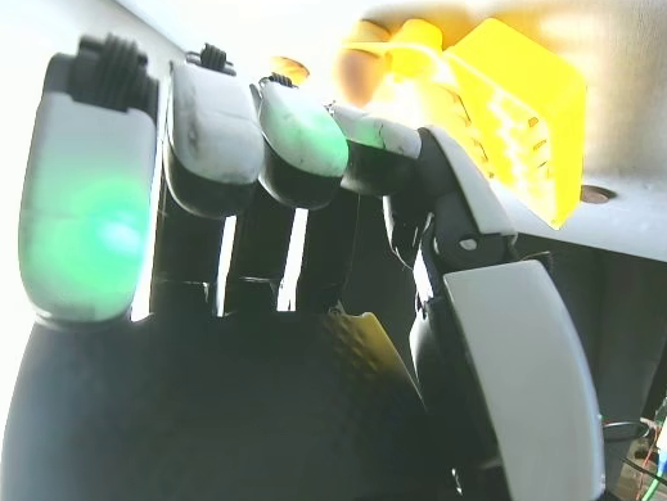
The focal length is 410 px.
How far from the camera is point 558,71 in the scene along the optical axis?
0.966 ft

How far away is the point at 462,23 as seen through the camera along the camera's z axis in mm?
313

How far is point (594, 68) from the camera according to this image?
312 mm

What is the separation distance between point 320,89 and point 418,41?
0.182m

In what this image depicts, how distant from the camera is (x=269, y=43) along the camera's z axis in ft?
1.390

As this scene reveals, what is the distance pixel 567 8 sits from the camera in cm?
27.0

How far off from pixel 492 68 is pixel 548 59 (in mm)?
43

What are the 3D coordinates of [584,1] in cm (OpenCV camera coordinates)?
(15.7, -15.6, 26.1)

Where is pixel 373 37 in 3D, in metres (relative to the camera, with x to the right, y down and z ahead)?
(0.032, -0.171, 0.338)

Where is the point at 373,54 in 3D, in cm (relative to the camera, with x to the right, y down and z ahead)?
(3.1, -15.5, 33.4)

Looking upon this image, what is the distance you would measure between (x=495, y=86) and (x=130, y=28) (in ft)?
1.449

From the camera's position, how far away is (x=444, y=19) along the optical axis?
0.315 m

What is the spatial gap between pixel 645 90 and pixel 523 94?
0.113 m

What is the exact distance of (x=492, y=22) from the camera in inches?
11.81

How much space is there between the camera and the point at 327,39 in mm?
385

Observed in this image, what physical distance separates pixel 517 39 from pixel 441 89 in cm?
6.5

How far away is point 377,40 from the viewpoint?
0.338 m
